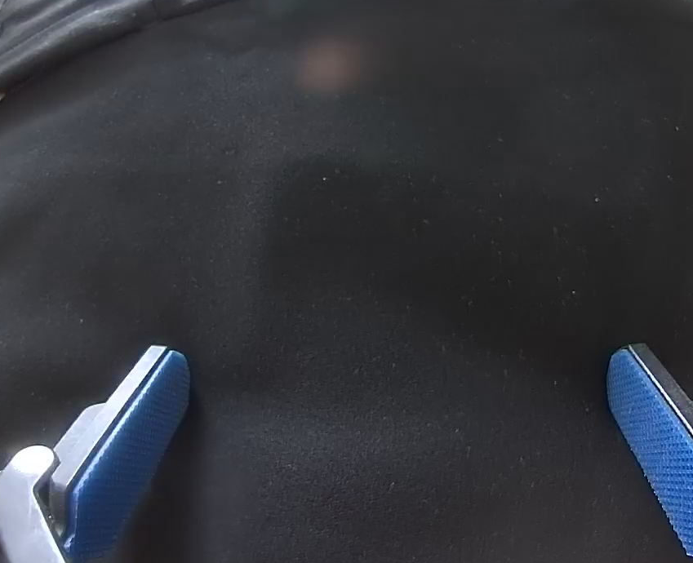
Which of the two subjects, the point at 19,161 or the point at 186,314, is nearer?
the point at 186,314

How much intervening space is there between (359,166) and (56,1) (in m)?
0.198

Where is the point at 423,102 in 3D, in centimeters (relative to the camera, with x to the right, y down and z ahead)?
(2.0, -4.7, 12.5)

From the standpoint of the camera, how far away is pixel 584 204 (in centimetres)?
10.7

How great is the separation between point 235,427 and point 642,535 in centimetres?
9.1

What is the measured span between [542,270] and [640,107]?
56mm

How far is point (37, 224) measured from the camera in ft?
0.424

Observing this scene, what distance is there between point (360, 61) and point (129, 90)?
0.248 ft

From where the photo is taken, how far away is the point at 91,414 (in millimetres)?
86

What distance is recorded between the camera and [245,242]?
0.118 m

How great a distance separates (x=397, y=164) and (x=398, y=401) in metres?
0.056

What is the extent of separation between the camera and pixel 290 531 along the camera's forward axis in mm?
96

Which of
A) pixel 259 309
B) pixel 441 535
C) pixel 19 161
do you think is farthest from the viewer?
pixel 19 161

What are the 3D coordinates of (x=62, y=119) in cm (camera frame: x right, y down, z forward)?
(-9.8, -5.1, 14.6)

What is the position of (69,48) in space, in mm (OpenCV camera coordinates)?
(-109, -84, 157)

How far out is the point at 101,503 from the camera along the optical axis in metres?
0.073

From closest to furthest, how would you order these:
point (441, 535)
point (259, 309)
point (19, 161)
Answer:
point (441, 535)
point (259, 309)
point (19, 161)

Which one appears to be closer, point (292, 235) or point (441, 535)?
point (441, 535)

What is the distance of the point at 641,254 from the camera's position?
0.102 meters

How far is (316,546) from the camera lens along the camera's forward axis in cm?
9.4

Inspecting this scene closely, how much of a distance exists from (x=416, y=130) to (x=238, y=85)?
5.5 centimetres

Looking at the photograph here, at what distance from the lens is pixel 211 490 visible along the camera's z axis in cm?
10.1
